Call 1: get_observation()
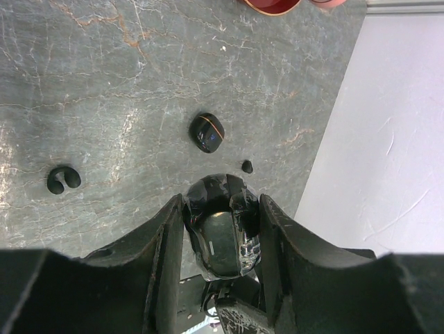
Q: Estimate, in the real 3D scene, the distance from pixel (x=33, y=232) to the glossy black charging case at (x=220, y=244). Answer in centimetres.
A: 20.1 centimeters.
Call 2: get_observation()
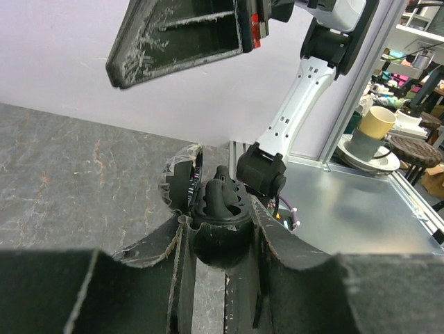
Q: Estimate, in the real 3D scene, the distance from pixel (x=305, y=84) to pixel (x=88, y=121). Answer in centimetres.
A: 58.5 centimeters.
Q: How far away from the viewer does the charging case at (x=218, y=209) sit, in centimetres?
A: 10.2 centimeters.
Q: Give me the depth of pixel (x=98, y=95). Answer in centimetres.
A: 75.3 centimeters.
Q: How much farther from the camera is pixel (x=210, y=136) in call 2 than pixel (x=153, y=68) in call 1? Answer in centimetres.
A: 53.0 centimeters.
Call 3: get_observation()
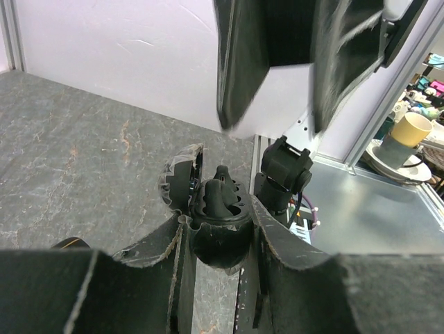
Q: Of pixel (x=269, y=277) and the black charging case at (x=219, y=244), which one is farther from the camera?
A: The black charging case at (x=219, y=244).
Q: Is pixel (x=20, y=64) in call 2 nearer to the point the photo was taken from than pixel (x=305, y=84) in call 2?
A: Nope.
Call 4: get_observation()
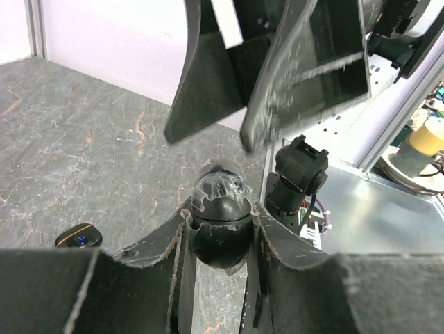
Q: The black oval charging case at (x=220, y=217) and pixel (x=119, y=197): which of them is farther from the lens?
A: Pixel (x=119, y=197).
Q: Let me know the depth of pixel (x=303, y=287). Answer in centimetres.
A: 4.8 centimeters.
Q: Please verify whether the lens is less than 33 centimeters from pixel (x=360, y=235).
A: Nope.
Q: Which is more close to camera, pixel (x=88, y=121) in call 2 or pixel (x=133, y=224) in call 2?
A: Pixel (x=133, y=224) in call 2.
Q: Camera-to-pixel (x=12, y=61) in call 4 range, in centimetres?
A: 71.7 centimeters.
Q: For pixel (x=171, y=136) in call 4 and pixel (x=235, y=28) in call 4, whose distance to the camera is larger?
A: Pixel (x=235, y=28) in call 4.
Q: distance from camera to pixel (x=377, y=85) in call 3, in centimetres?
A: 69.4 centimeters.
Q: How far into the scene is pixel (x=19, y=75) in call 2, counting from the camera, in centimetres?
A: 73.0 centimeters.
